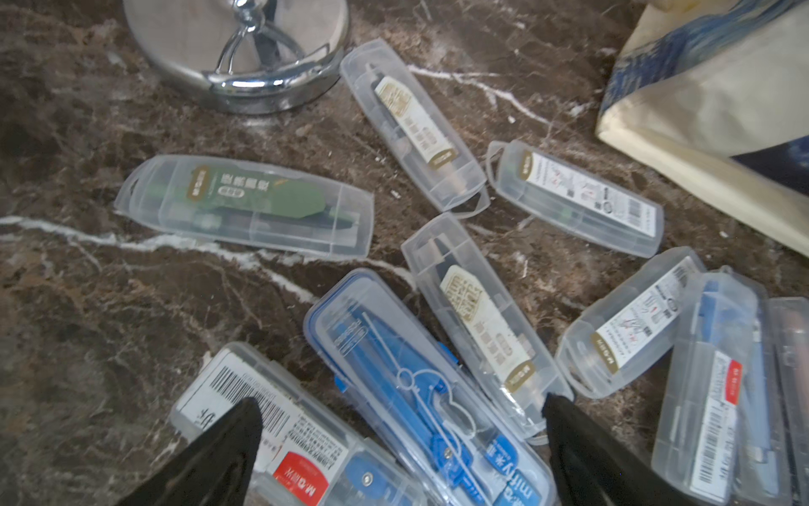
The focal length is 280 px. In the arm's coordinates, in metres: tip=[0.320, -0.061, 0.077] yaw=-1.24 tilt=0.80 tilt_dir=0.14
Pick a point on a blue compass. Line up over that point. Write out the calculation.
Blue compass: at (419, 394)
Where the gripper would land: (380, 390)
Gap right in the image ≈ 0.021 m
Gap up in the image ≈ -0.003 m
Image right, in the arm's axes = (cos(yaw), sin(yaw)) = (cos(-1.24), sin(-1.24)) = (0.325, -0.946)
Image up, in the arm's axes = (-sin(yaw), cos(yaw)) = (0.946, 0.325)
Move = gap right * image right + gap up * image up = 0.021 * (0.325, -0.946) + (-0.003) * (0.946, 0.325) = (0.004, -0.021) m
New position = tip + move = (0.320, -0.061) + (0.004, -0.021) = (0.324, -0.082) m
Distance to move = sqrt(0.004^2 + (-0.021)^2) = 0.021 m
Lined up before moving (within 0.02 m)? 0.021 >= 0.02, so no
